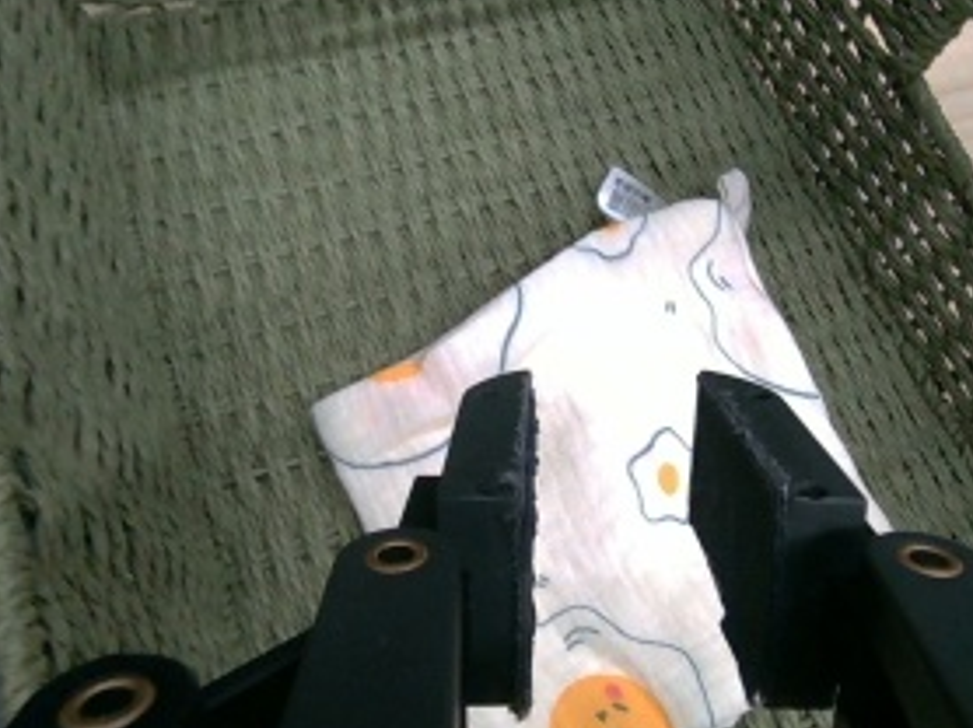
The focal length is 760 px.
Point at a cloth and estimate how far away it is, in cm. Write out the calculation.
Location: (645, 309)
Opposite edges: (522, 284), (726, 725)
Size in pixels = √((726 − 522)² + (725 − 284)²) = 486 px
Actual size ≈ 14.3 cm
Depth = focal length × actual size ÷ size in pixels = 760 × 14.3 ÷ 486 = 22.4 cm
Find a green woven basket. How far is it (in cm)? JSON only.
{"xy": [253, 162], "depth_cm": 28.0}
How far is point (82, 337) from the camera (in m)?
0.18
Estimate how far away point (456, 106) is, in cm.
29.8
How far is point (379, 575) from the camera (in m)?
0.07
